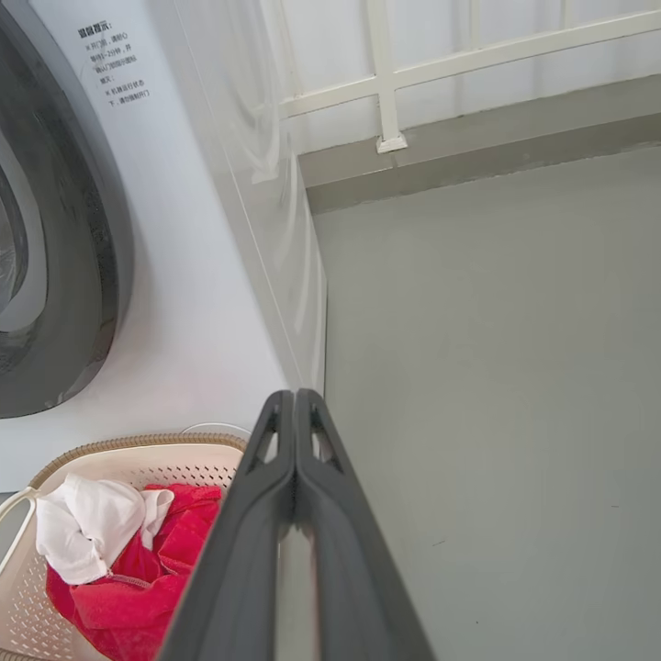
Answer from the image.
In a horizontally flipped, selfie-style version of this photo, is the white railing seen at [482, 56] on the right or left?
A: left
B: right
A

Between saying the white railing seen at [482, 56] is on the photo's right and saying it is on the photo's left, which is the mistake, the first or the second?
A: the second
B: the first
A

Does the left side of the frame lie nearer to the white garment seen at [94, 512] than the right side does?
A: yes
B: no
A

